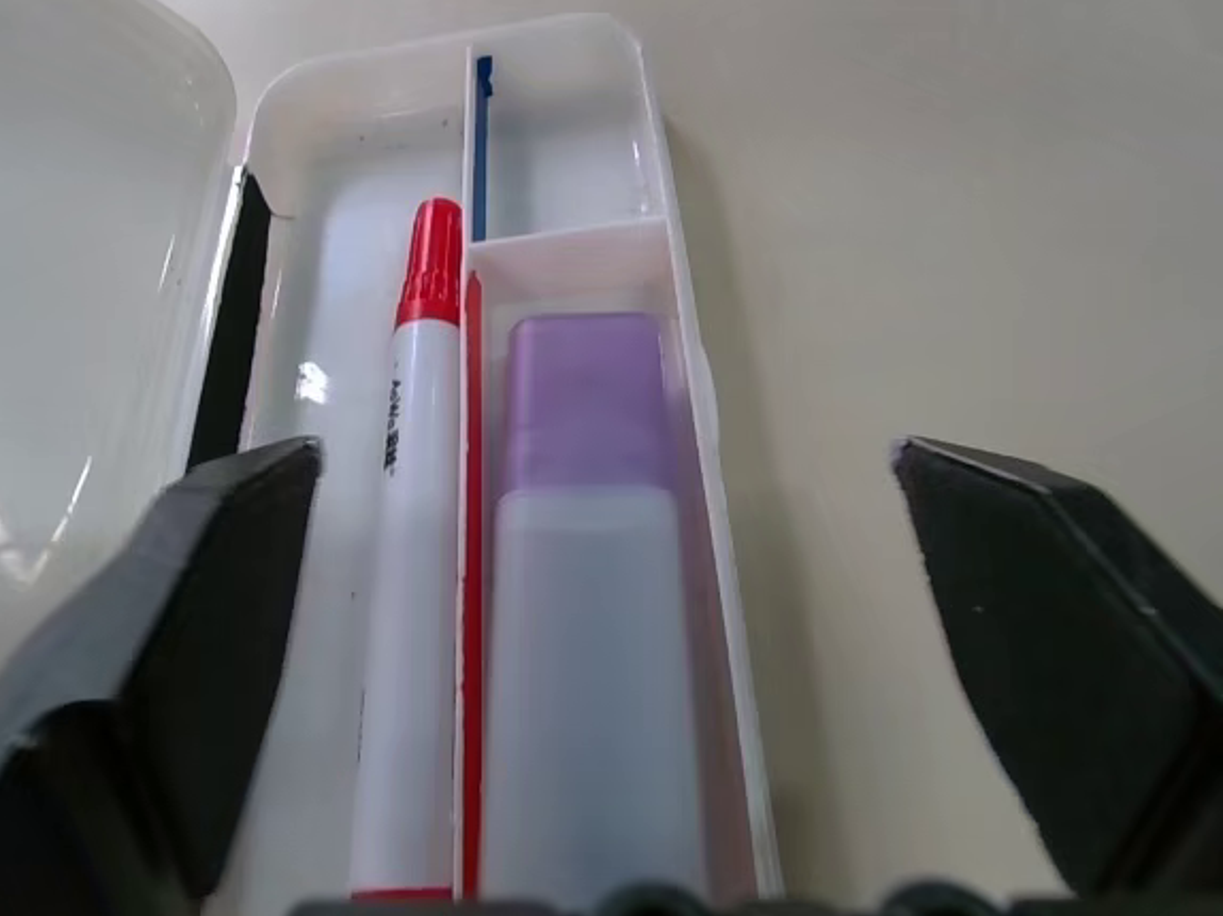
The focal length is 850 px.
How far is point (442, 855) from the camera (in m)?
0.109
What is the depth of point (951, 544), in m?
0.090
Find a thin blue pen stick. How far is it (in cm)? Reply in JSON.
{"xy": [482, 154], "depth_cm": 17.6}
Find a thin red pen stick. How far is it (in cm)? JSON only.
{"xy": [471, 593], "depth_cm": 12.6}
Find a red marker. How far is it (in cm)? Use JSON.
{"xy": [410, 552], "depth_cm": 13.2}
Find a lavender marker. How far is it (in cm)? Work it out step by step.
Pixel: (584, 616)
Opposite edges: (493, 605), (685, 611)
Span in pixels = sqrt((685 - 493)**2 + (611 - 605)**2) = 192 px
Actual span ~ 2.7 cm
Distance = focal length * actual span / span in pixels = 850 * 2.7 / 192 = 12.0 cm
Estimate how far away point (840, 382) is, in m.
0.145
